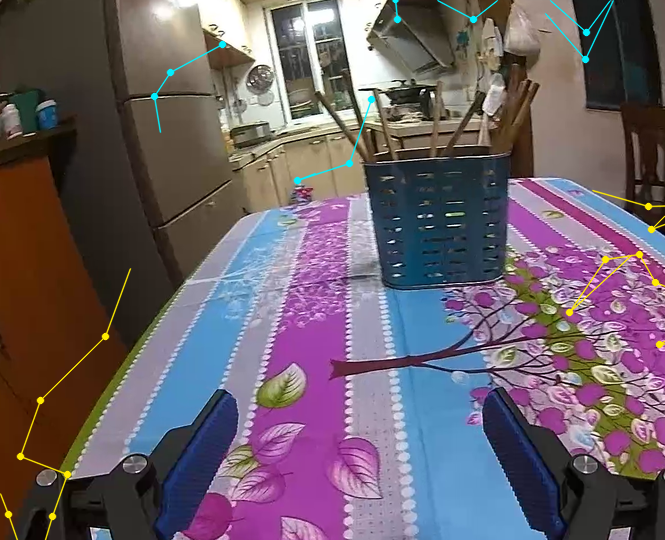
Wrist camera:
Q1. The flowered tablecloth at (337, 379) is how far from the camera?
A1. Approximately 28 cm

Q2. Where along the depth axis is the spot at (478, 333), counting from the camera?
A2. Approximately 29 cm

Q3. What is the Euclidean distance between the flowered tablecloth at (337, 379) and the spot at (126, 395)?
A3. Approximately 22 cm

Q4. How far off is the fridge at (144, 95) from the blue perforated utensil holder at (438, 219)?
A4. Approximately 83 cm

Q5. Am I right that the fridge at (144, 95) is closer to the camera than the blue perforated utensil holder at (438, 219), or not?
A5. No

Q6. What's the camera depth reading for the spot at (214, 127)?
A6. Approximately 115 cm

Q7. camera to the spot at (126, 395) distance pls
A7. Approximately 30 cm

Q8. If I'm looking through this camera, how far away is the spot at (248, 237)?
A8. Approximately 65 cm

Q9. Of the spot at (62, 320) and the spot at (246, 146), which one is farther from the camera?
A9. The spot at (246, 146)

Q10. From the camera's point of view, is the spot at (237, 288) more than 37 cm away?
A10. Yes

